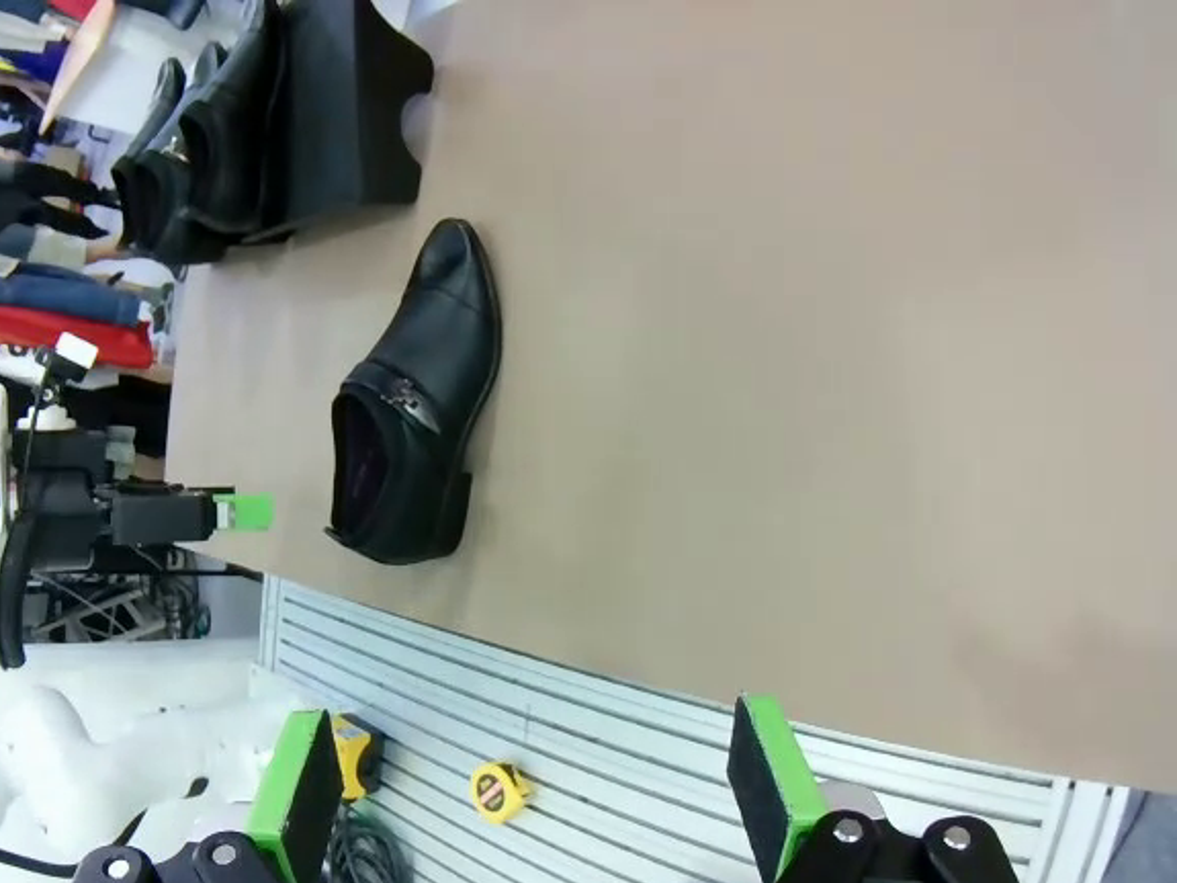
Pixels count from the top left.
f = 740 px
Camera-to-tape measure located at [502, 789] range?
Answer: ~70.4 centimeters
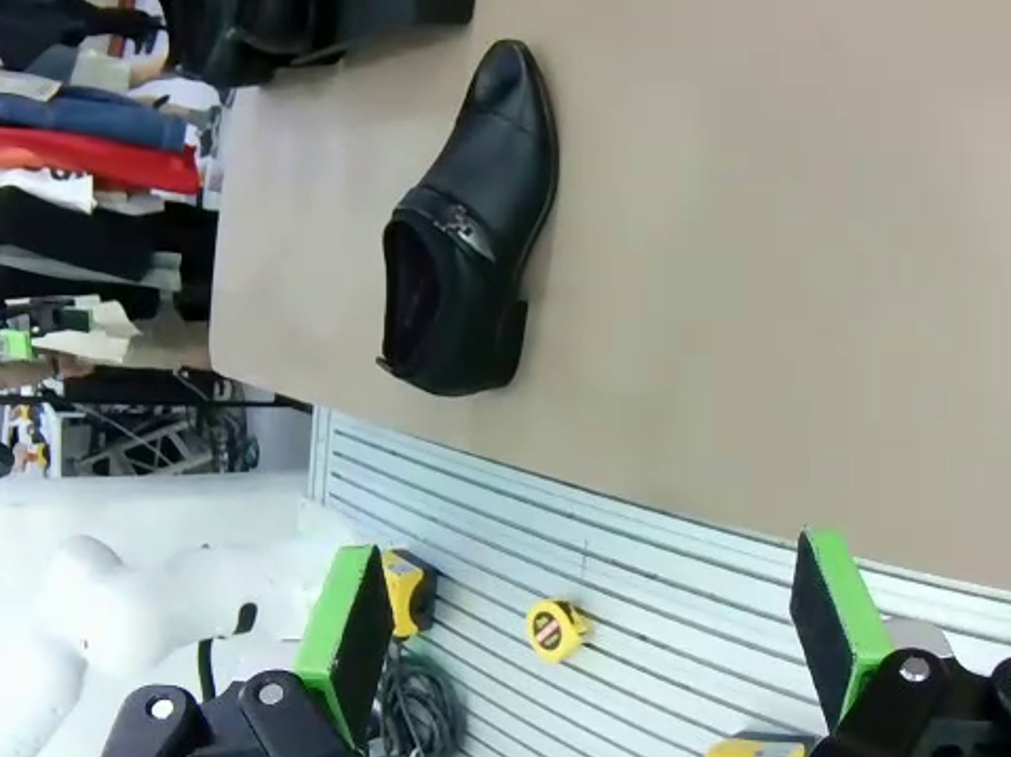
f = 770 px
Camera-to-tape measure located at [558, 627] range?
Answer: ~70.6 centimeters
